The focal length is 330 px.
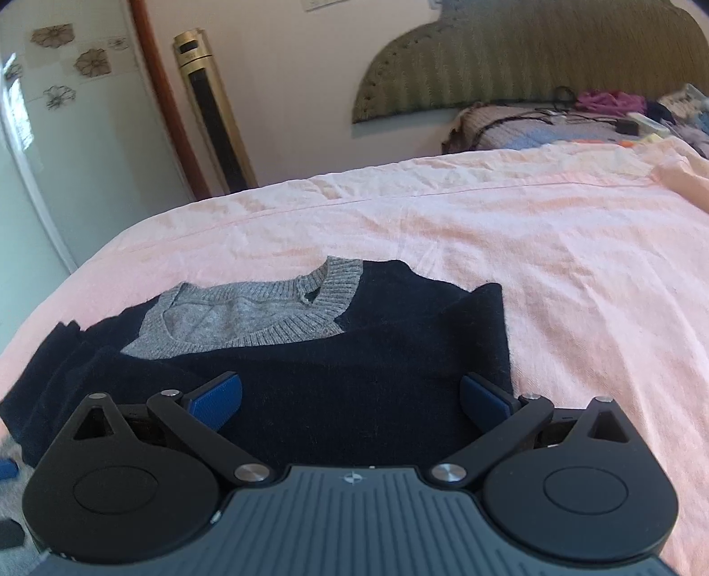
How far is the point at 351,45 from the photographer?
0.964 m

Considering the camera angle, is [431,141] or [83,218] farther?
[431,141]

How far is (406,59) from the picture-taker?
952 millimetres

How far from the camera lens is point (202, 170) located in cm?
132.4

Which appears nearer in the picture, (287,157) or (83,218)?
(83,218)

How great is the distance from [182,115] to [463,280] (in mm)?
1466

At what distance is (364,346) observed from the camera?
5.97 inches

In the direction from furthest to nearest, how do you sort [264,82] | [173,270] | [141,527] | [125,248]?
[264,82] → [125,248] → [173,270] → [141,527]

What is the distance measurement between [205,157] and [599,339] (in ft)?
4.936

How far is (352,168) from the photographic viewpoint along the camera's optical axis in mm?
1239

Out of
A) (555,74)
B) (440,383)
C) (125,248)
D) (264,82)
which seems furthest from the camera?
(264,82)

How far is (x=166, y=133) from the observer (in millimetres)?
1179

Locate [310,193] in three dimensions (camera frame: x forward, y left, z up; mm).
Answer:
(444, 59, 129)

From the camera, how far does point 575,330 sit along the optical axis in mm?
148

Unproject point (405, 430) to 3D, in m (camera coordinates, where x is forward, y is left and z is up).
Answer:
(0.118, -0.020, -0.054)

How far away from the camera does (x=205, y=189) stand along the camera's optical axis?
136.0cm

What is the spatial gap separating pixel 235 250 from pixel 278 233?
51 mm

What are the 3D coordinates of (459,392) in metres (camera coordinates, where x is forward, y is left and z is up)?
(0.126, -0.042, -0.042)

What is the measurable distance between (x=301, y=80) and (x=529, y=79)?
828 mm

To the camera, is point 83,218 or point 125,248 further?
point 83,218

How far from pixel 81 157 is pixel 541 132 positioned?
4.265 feet

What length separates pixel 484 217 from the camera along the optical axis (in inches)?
10.64

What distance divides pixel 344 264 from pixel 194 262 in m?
0.203
